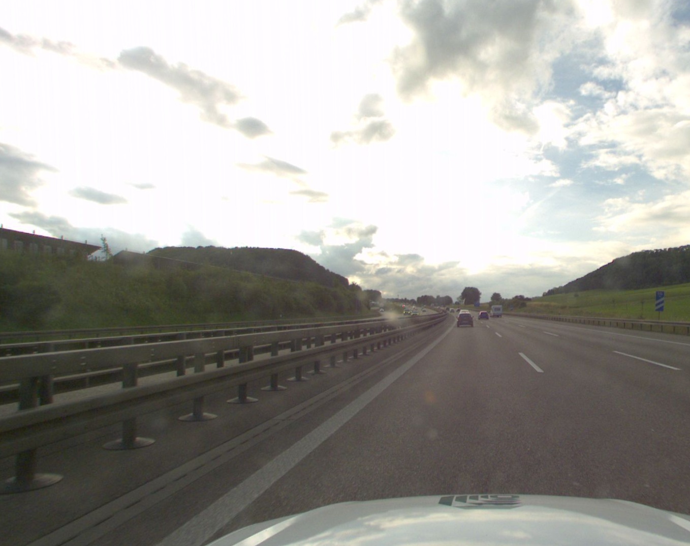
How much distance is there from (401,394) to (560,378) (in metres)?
3.94

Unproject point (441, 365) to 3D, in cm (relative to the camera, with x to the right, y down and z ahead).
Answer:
(296, 274, 1447)

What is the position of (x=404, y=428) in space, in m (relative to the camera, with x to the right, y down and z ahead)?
(0.84, 2.09, 6.62)

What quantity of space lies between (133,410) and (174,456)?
69 centimetres

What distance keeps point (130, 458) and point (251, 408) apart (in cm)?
284

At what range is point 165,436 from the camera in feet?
22.7

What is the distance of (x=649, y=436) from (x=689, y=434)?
510 millimetres

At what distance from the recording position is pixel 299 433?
22.0 ft

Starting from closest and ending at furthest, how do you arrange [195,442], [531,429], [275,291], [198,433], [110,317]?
[531,429]
[195,442]
[198,433]
[110,317]
[275,291]

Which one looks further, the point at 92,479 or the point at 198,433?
the point at 198,433

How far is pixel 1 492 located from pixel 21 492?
180 millimetres

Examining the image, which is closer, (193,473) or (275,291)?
(193,473)

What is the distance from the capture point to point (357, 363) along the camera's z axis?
1579 centimetres

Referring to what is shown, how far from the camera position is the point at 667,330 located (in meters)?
29.2

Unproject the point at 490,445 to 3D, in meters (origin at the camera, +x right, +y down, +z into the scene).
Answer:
(1.70, 1.98, 5.41)

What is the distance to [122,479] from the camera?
518cm

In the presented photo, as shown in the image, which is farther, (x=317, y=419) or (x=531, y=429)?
(x=317, y=419)

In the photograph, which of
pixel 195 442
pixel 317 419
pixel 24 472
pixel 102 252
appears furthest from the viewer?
pixel 102 252

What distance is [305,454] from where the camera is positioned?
18.7 ft

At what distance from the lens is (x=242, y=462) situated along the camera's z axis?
5.56 m

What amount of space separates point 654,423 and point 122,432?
259 inches

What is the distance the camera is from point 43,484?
199 inches

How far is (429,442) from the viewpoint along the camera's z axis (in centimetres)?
576
